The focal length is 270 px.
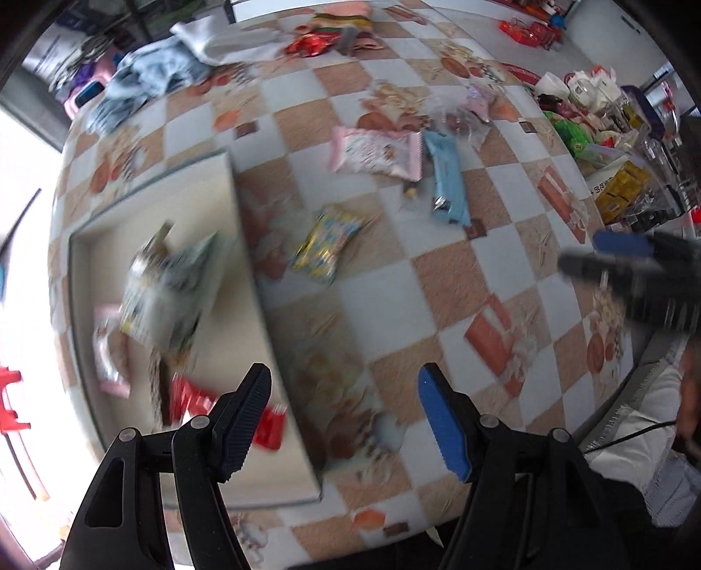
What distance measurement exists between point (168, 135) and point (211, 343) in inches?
9.56

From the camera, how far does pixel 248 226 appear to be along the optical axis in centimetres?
21.1

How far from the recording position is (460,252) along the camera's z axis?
21.8 centimetres

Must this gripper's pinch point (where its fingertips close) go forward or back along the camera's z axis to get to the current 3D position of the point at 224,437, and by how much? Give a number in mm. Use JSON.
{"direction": "back", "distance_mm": 64}

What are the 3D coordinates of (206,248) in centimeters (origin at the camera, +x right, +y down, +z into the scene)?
(-8.8, -3.2, 15.4)

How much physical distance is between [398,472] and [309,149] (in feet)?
0.986

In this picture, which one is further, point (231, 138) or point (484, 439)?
point (231, 138)

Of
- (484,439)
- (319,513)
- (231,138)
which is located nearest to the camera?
(484,439)

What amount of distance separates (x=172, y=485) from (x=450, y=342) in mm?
297

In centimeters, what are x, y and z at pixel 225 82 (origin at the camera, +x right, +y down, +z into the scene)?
(-14.7, -26.8, 22.9)

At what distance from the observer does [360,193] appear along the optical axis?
21.9 cm

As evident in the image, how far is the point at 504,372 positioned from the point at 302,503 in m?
0.206

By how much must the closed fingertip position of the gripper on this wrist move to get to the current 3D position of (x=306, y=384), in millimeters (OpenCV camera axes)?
(-29, 32, 70)

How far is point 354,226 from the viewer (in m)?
0.208

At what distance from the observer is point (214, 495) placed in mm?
45

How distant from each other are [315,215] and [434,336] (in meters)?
0.140

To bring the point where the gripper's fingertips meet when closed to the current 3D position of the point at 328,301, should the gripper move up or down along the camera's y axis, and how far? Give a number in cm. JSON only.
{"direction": "up", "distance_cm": 3.2}

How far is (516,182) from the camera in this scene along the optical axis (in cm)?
23.1

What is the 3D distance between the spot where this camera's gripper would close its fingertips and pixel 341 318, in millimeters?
79

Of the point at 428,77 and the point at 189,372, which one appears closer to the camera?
the point at 189,372

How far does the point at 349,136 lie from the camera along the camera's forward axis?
0.210 metres

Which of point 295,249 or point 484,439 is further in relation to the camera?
point 295,249

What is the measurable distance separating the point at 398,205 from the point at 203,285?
167 millimetres

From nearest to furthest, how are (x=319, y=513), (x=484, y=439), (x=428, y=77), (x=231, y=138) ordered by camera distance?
(x=484, y=439), (x=319, y=513), (x=231, y=138), (x=428, y=77)

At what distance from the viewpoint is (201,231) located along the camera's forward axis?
204 mm

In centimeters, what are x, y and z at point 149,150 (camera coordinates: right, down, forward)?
(-22.5, -17.1, 21.4)

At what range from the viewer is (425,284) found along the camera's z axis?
21.4 centimetres
